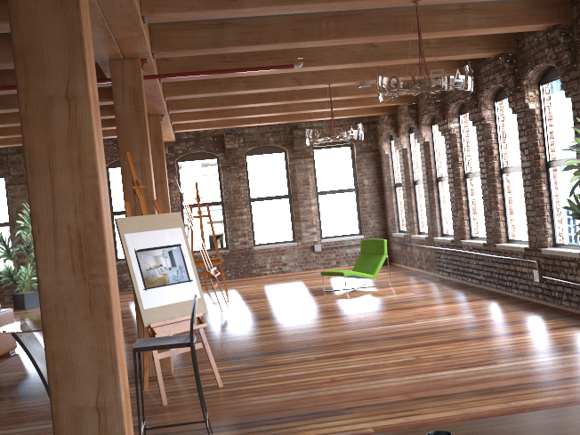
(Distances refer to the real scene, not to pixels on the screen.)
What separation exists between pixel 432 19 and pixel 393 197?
29.7 feet

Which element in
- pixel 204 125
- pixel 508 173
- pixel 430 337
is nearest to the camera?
pixel 430 337

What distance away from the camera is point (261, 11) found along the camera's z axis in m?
6.42

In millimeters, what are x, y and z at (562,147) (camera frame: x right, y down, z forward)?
(3191, -822, 9152)

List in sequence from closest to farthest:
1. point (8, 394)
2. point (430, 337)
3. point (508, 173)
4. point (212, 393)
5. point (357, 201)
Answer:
point (212, 393) < point (8, 394) < point (430, 337) < point (508, 173) < point (357, 201)

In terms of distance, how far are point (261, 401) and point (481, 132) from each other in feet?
20.6

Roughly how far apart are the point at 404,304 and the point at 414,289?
159 cm

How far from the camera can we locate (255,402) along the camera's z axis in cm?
625

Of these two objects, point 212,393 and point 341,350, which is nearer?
point 212,393

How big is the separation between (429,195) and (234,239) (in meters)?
4.80

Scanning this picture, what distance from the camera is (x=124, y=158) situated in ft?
25.0

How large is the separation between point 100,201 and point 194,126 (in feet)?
38.9

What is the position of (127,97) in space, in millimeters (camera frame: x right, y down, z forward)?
(-1560, -1155, 7615)

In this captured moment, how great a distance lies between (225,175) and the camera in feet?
55.7

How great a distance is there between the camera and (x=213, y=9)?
6250 millimetres

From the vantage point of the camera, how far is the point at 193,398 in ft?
21.7

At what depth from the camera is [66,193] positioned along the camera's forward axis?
327 cm

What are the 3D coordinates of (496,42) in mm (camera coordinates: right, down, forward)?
(2528, -2142, 9576)

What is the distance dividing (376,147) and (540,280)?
8127 millimetres

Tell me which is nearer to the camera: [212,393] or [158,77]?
[212,393]

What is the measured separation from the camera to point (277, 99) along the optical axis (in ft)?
40.0

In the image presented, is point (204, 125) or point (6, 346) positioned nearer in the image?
point (6, 346)

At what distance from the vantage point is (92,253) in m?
3.28
